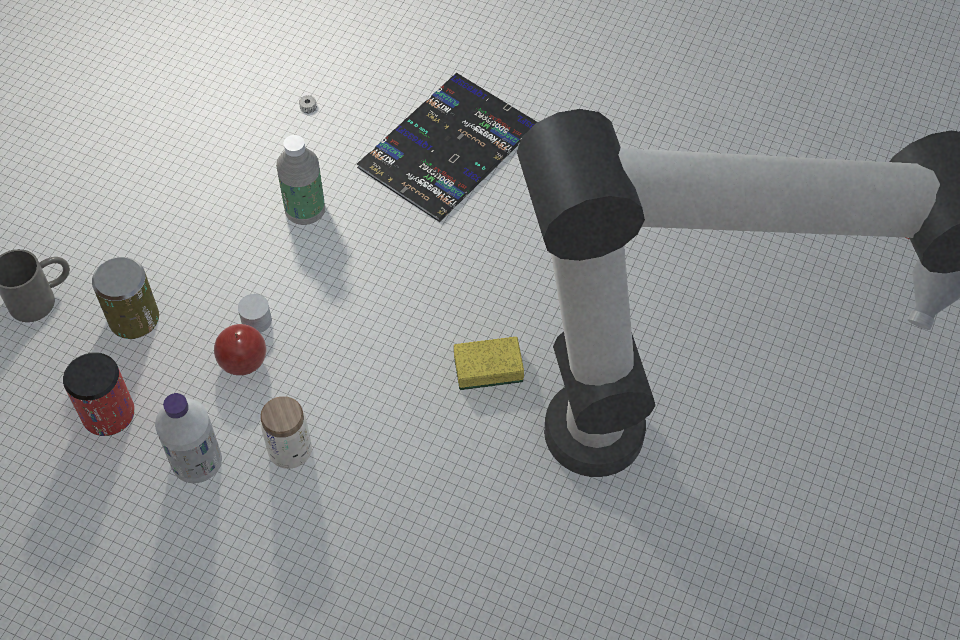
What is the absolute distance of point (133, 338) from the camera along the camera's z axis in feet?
6.442

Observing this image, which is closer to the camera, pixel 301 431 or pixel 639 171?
pixel 639 171

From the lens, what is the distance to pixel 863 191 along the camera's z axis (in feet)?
4.655

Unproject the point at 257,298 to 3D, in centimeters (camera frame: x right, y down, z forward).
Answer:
(-32.2, -3.1, 196.3)

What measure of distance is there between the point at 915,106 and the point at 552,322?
737mm

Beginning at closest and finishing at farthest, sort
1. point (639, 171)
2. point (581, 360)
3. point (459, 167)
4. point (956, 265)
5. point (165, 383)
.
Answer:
point (639, 171), point (956, 265), point (581, 360), point (165, 383), point (459, 167)

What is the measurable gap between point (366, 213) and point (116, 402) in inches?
19.46

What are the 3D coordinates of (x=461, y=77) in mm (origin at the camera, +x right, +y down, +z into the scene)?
(-30, -398, 2232)

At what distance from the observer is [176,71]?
7.374ft

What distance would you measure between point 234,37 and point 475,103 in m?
0.434

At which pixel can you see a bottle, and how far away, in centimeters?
(188, 439), 175.1 centimeters

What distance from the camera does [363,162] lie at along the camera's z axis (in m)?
2.135

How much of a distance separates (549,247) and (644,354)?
2.030ft

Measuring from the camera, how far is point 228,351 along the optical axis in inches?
74.32

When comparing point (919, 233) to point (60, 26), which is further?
point (60, 26)

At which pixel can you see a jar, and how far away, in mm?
[285,432], 1773 mm

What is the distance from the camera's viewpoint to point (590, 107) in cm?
221.3

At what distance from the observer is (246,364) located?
189.4cm

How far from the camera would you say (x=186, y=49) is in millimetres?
2274
